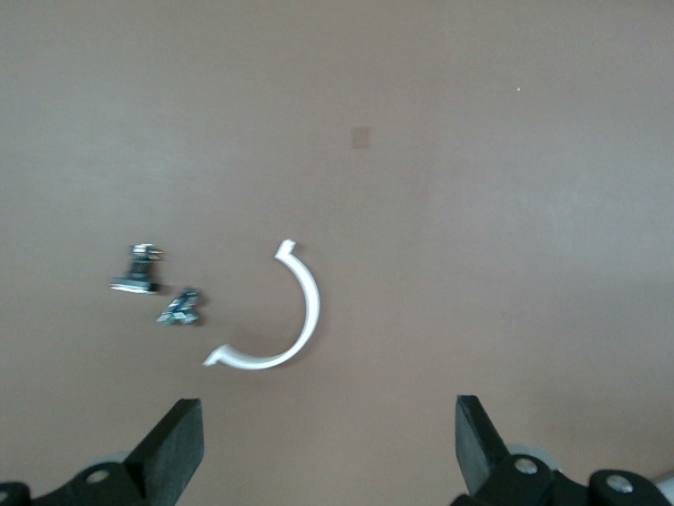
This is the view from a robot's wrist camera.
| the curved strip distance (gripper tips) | 44.8 centimeters |
